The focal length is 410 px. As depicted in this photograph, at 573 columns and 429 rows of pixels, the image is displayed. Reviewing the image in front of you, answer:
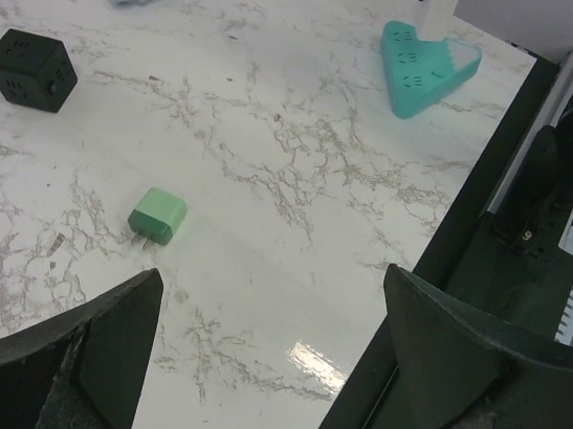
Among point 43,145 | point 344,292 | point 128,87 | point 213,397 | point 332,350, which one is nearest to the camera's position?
point 213,397

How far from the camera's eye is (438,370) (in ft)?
0.314

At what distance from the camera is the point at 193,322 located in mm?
373

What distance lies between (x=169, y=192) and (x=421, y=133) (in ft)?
1.038

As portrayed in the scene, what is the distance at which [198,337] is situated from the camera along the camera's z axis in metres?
0.367

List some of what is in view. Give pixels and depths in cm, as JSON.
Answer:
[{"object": "small green adapter", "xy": [157, 215], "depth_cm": 39.1}, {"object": "marble table", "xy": [281, 131], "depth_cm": 49.5}]

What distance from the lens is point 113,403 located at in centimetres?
10.4

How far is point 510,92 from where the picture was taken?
580 mm

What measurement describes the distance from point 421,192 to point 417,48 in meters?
0.202

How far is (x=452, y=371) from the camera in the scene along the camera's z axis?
0.289 feet

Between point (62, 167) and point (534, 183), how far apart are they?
20.78 inches

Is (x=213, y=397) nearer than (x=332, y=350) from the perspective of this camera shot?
Yes

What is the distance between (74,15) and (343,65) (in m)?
0.368

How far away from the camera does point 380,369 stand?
37.6 cm

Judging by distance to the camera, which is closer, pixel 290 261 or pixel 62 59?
pixel 290 261

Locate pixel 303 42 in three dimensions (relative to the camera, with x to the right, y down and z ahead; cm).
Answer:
(2.3, -23.9, 57.7)

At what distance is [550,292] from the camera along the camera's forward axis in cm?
42.9

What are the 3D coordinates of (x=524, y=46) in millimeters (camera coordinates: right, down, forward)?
(389, -275, 684)
